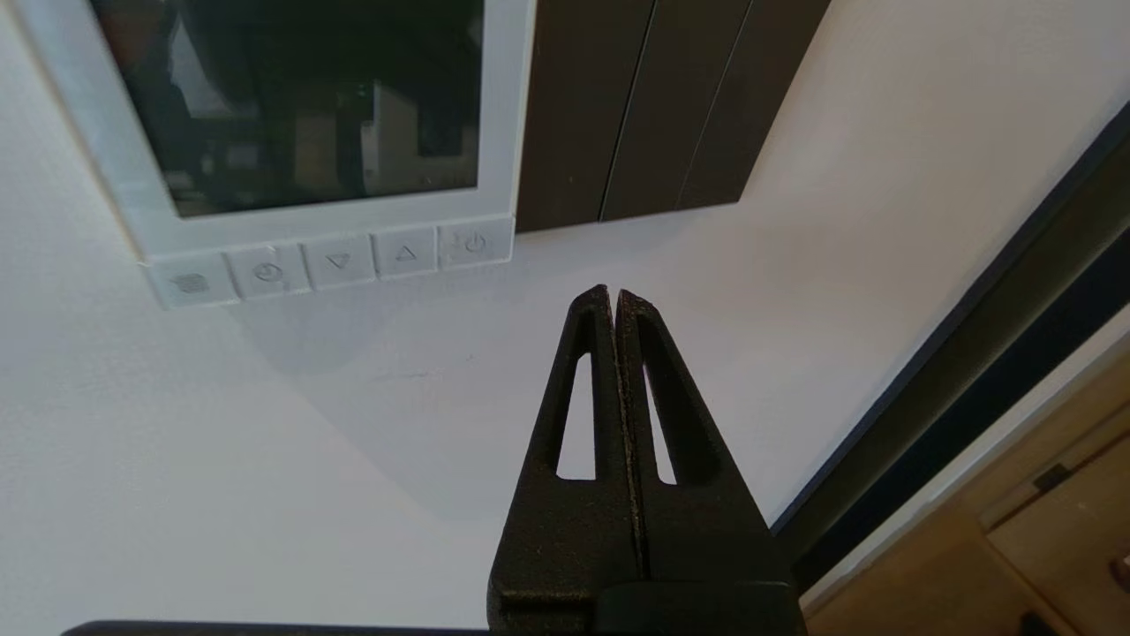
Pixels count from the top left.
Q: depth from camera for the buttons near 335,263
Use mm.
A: 139
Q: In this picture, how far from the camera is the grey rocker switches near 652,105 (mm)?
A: 150
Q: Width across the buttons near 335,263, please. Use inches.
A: 0.6
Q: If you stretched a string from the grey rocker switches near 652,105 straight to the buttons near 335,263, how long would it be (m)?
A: 0.091
